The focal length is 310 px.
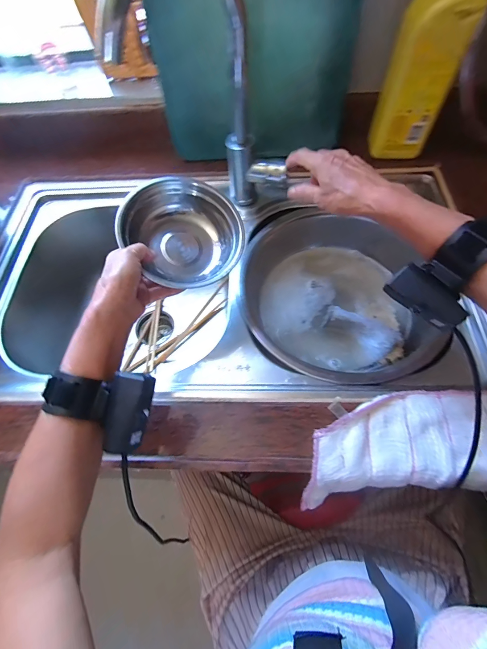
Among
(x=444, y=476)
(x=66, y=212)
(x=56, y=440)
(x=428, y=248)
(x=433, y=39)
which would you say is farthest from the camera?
(x=66, y=212)

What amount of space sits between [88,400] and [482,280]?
1.143ft

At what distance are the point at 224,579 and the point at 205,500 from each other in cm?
11.6

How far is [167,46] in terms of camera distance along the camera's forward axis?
0.451 meters

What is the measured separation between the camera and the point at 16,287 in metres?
0.515

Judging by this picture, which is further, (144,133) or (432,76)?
(144,133)

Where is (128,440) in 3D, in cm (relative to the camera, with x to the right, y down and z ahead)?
(-10.1, 10.2, 27.3)

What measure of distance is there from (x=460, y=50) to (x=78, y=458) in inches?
26.74

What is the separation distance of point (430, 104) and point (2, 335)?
0.749m

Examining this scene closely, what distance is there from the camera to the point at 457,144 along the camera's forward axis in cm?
56.3

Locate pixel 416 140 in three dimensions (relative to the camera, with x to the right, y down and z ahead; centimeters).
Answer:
(29.2, -31.1, 52.3)

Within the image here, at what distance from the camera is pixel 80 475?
259 mm

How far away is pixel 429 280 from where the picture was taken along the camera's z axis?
11.12 inches

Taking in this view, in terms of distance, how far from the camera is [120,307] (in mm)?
302

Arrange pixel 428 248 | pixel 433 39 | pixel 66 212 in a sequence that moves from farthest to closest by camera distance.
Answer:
pixel 66 212 > pixel 433 39 > pixel 428 248

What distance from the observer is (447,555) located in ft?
1.537

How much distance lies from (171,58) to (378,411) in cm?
57.3

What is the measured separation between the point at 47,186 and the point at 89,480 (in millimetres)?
572

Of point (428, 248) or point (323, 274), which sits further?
point (323, 274)

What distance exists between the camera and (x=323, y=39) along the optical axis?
455 mm

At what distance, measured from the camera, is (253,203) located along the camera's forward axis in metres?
0.560

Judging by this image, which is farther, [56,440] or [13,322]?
[13,322]

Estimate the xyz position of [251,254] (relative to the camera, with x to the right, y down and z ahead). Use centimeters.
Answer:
(1.3, -11.3, 49.9)
